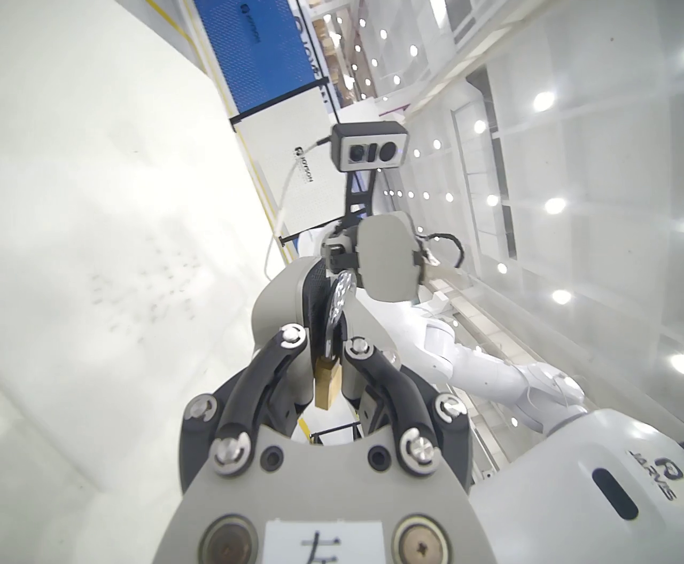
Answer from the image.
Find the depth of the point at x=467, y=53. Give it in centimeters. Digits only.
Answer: 417.3
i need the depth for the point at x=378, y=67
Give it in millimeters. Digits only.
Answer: 6017
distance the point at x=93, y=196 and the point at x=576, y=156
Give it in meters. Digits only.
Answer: 5.588
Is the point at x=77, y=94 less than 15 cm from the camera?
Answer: no
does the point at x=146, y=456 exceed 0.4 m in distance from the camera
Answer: no
